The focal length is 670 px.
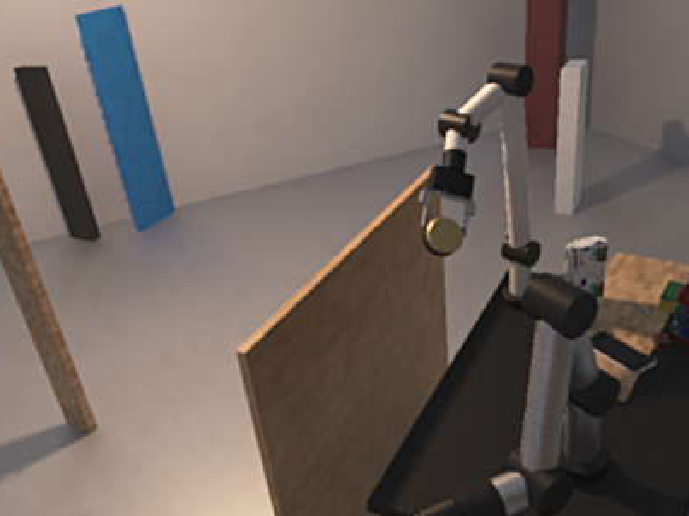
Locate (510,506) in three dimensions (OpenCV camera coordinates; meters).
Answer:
(0.259, 0.389, 1.031)

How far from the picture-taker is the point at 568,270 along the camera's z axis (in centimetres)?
168.6

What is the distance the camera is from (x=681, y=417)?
52.62 inches

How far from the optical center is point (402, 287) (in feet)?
5.898

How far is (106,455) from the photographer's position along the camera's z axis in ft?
7.933

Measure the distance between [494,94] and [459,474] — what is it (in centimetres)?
81.2

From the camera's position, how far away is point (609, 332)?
161.9 centimetres

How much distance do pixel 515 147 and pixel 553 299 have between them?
619 mm

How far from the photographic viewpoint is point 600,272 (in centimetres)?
168.9

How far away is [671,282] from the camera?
67.38 inches

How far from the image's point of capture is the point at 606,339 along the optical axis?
158.3 centimetres

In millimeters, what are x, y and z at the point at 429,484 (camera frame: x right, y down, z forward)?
(163, 431, 1259)

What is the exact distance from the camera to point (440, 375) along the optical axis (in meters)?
2.180

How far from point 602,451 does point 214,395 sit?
5.729 ft

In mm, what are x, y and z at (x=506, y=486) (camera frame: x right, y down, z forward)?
(256, 359, 1039)
